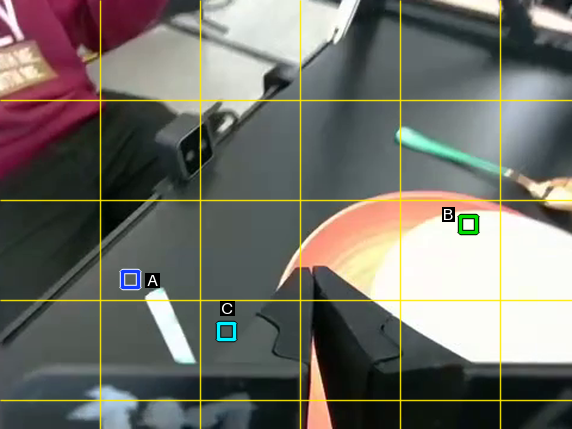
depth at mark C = 0.270 m.
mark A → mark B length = 0.247 m.
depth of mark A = 0.292 m.
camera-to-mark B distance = 0.262 m.
